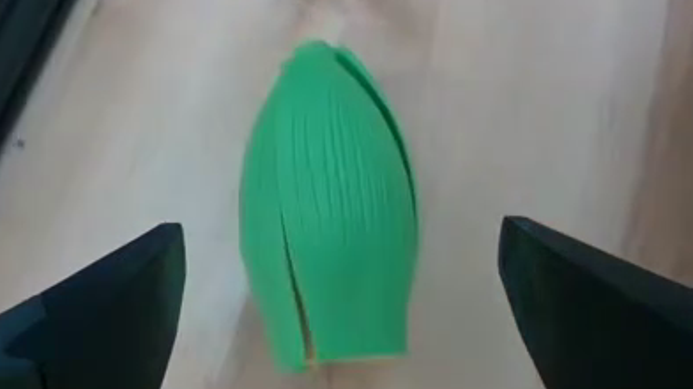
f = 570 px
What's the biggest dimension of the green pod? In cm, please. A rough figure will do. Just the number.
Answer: 9
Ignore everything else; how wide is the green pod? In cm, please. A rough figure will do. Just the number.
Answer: 5
